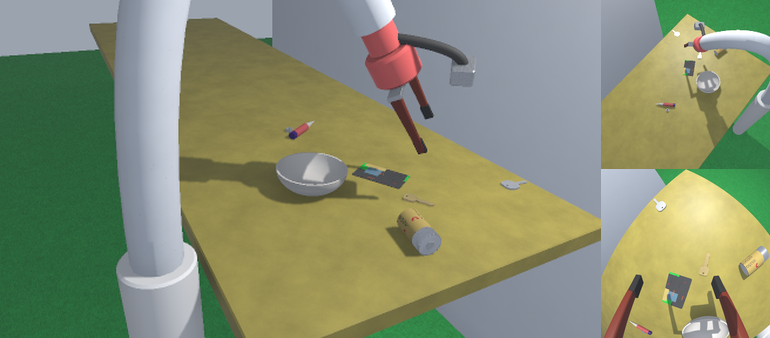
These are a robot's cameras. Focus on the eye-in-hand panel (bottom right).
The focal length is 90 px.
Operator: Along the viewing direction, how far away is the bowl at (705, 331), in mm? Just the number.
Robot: 185
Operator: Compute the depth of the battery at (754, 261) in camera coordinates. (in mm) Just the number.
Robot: 139
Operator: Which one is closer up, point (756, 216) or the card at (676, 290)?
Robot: card at (676, 290)
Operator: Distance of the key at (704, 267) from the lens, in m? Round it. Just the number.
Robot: 0.19
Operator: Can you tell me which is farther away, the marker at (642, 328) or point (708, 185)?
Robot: marker at (642, 328)
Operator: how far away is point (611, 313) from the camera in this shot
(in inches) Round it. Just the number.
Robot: 11
